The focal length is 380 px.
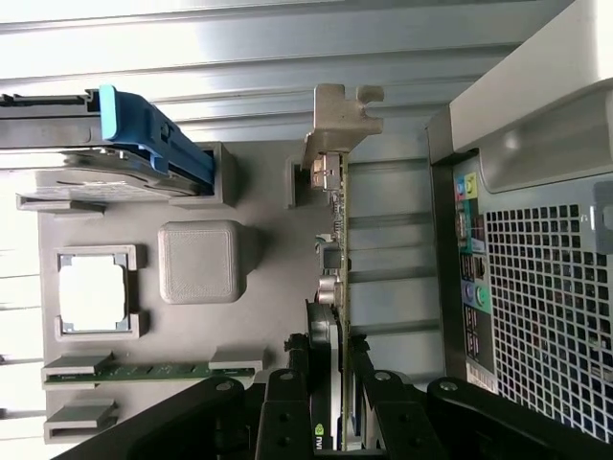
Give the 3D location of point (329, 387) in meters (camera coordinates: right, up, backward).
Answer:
(0.009, -0.058, -0.143)

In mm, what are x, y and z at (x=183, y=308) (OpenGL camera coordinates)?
(-88, -53, -270)

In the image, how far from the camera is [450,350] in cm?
26.1

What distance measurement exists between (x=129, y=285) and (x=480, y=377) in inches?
9.58

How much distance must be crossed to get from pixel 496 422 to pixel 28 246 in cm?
31.3

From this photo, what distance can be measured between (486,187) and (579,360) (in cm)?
10.2

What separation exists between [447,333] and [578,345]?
111mm

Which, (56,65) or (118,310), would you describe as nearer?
(118,310)

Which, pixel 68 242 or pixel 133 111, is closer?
pixel 133 111

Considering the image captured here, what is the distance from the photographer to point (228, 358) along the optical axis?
0.253 m

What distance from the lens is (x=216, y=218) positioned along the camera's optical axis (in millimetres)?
269

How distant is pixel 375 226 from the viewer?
277 mm

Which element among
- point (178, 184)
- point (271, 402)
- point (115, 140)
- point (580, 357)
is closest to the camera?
point (271, 402)

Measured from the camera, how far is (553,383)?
172 millimetres

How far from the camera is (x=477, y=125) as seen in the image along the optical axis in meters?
0.191

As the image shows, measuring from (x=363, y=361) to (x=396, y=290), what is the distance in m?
0.157

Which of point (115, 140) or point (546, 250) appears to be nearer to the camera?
point (115, 140)

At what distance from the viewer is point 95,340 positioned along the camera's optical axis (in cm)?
25.6

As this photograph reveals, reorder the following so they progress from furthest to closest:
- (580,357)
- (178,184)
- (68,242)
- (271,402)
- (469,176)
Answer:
(68,242)
(469,176)
(178,184)
(580,357)
(271,402)

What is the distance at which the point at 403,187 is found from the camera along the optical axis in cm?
27.7

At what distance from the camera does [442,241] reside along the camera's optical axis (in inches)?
10.21

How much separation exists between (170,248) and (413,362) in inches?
8.39

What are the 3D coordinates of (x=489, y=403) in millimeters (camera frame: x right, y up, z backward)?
(45, -42, -92)
